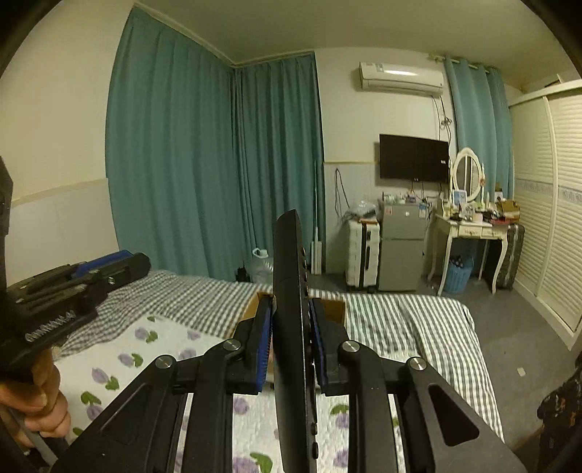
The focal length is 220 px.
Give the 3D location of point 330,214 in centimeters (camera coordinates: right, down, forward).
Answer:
(40.9, -30.2, 223.5)

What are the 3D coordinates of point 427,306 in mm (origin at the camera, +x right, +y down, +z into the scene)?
(410, 184, 557)

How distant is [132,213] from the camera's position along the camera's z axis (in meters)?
1.08

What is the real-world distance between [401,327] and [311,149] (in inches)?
78.79

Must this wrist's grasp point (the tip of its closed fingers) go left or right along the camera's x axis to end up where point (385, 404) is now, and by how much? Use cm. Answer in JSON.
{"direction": "right", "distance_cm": 2.6}

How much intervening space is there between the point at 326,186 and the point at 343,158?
33.4cm

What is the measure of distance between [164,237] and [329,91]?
2.02m

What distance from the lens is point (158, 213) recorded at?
1.28m

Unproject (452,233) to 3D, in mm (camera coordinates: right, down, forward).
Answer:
(1348, -94, 1505)

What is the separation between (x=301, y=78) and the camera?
1886 mm

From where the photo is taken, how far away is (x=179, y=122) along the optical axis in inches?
52.87

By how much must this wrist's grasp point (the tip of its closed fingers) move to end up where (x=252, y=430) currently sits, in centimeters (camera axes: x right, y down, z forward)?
(-6.7, 29.6, 16.7)

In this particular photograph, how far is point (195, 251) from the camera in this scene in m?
1.66

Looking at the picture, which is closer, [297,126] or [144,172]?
[144,172]

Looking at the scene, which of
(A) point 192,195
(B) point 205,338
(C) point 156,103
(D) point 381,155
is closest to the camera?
(B) point 205,338

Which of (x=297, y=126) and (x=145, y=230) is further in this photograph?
(x=297, y=126)

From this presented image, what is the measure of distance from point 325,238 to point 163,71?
2142mm

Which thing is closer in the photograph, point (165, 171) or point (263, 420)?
point (263, 420)

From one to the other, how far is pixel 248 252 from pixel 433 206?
2051 mm

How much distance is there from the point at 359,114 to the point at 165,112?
67.63 inches

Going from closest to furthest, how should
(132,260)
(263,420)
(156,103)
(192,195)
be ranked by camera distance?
(132,260) < (263,420) < (156,103) < (192,195)

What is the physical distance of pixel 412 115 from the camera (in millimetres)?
1694

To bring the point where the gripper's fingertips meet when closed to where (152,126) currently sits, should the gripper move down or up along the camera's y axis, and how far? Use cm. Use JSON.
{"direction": "up", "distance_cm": 80.3}

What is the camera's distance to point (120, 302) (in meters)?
0.60

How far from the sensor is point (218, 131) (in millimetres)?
1872

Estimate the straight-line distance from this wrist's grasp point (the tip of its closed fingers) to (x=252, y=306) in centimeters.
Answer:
39.3

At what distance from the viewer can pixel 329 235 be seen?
7.554 feet
